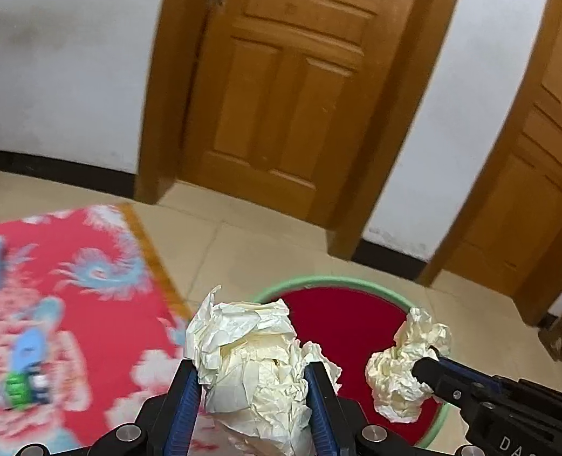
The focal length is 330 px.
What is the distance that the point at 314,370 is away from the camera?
0.102 metres

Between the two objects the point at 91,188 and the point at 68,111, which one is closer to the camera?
the point at 68,111

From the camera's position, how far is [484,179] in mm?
1206

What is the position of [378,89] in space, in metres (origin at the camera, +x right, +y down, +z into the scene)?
(0.413, -0.593, 1.281)

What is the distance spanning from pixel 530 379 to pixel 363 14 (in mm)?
1786

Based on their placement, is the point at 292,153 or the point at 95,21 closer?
the point at 95,21

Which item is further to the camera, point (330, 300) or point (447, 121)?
point (447, 121)

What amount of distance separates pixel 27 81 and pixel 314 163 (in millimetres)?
1407

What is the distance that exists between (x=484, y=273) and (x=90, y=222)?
1939 millimetres

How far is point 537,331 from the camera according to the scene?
154.3 centimetres

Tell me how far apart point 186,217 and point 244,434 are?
1.357 meters

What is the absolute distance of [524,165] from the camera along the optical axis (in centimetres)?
133.2

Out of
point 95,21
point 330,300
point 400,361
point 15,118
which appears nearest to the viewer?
point 400,361

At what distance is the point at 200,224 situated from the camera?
136.5 centimetres

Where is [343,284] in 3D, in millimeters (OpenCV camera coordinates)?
(79, 70, 408)

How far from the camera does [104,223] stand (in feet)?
1.136

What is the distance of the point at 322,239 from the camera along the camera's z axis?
153.8cm

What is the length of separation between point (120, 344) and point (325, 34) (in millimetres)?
1368

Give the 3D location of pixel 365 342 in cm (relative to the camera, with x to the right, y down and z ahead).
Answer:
(12.0, 15.4, 43.0)

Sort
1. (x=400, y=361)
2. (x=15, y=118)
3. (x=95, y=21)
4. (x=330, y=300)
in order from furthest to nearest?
(x=15, y=118) > (x=95, y=21) > (x=330, y=300) > (x=400, y=361)

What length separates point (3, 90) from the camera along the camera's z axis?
1.100m

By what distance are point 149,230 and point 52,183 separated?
2.092 feet

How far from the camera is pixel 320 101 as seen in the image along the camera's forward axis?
1.353 metres
